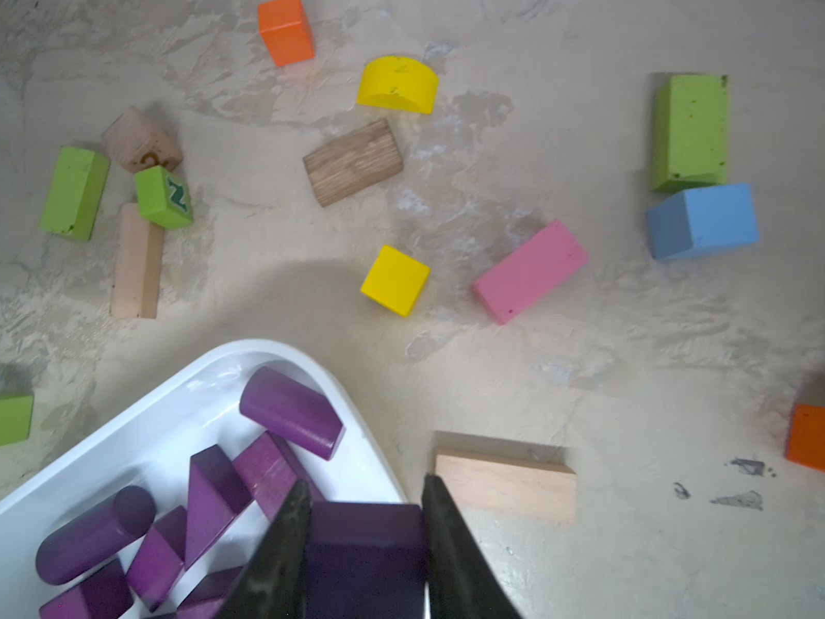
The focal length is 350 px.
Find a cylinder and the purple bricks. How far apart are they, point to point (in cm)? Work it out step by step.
Cylinder: pixel (290, 413), depth ~ 20.1 cm
Purple bricks: pixel (96, 535), depth ~ 21.0 cm
Difference in the image plane ~ 13.9 cm
Depth difference = 21.0 - 20.1 = 0.9 cm
Distance = sqrt(difference in the image plane**2 + depth difference**2) = sqrt(13.9**2 + 0.9**2) = 13.9 cm
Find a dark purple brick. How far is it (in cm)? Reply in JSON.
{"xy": [364, 557], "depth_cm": 8.0}
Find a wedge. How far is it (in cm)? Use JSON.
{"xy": [211, 493], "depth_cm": 20.3}
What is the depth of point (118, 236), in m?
0.25
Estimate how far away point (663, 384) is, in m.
0.20
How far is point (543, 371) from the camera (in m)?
0.21
